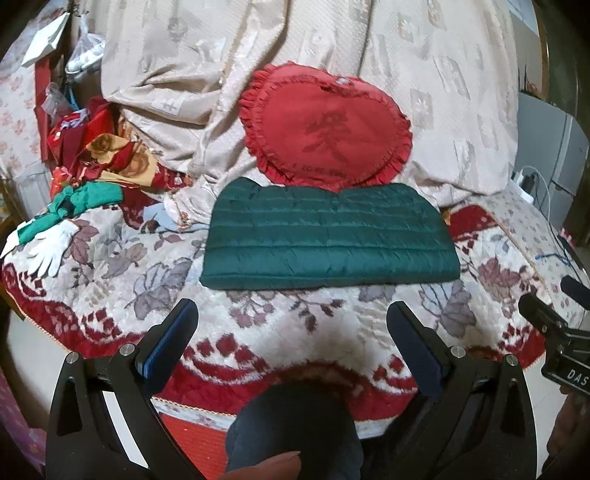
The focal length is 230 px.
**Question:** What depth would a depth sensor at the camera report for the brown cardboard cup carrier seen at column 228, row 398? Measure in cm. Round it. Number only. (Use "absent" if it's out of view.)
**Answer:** absent

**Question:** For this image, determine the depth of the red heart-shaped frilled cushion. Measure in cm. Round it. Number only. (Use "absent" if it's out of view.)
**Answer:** 48

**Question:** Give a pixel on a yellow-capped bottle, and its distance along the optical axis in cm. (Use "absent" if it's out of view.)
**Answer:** absent

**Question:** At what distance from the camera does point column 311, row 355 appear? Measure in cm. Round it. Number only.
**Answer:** 27

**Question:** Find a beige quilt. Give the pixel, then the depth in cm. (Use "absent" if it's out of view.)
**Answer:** column 184, row 74, 51 centimetres

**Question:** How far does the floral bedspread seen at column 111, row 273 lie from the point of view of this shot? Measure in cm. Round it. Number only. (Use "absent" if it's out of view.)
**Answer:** 37

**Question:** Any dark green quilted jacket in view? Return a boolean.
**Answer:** true

